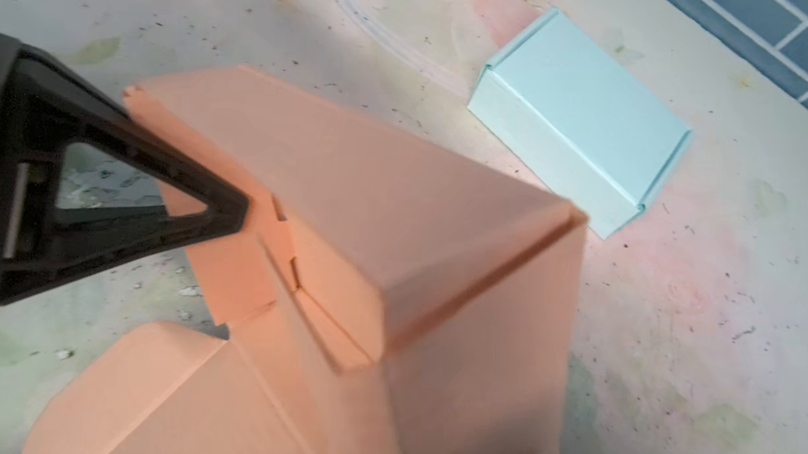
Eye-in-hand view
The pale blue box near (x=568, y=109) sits 33.6 cm from the camera.
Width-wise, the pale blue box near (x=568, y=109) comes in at 15.3 cm.
